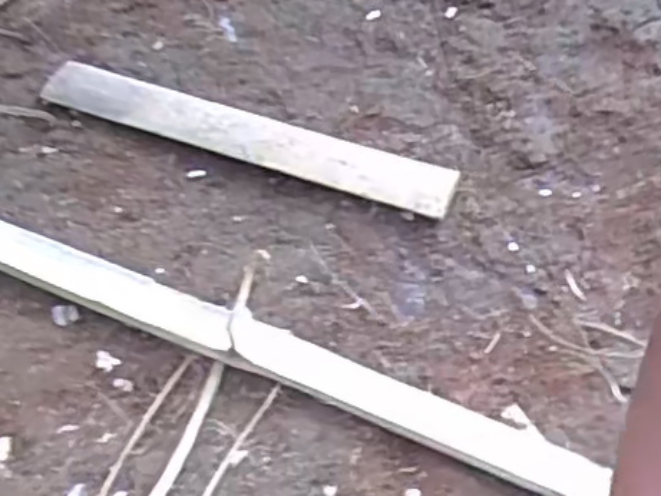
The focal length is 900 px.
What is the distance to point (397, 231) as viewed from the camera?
654mm

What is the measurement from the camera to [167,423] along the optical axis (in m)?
0.569

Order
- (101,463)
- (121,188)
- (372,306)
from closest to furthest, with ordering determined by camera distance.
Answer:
(101,463)
(372,306)
(121,188)

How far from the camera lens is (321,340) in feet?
1.981

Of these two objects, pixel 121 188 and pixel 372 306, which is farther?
pixel 121 188

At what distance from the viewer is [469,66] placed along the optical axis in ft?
2.483

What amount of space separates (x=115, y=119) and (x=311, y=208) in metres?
0.174

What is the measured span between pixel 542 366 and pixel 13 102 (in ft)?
1.514

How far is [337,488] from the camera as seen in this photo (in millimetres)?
539

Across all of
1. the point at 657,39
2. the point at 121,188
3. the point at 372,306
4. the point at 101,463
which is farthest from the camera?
the point at 657,39

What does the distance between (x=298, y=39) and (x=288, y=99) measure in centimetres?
7.6

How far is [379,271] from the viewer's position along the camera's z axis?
63.6 cm

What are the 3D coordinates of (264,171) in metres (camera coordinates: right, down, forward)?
(-0.050, -0.058, 0.680)

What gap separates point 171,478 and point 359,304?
17.0cm

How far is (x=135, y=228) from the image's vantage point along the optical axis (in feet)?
2.162

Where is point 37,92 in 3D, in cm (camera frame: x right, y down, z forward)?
(-23.7, -12.6, 72.6)

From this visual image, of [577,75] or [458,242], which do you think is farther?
[577,75]

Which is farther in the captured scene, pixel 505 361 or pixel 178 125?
pixel 178 125

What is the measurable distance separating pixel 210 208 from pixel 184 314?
0.110 metres

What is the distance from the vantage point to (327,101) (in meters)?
0.740

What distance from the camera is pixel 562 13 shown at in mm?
787

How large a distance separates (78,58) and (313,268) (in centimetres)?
29.5

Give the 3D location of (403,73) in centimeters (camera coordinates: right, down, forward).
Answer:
(6.2, -14.8, 75.8)
